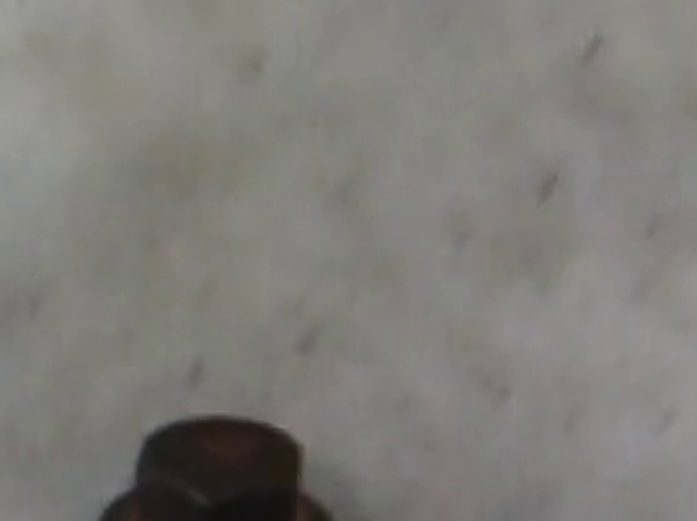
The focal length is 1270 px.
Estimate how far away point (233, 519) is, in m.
0.099
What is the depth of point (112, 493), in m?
0.126
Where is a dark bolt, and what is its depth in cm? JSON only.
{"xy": [218, 481], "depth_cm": 9.9}
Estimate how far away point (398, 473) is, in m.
0.129
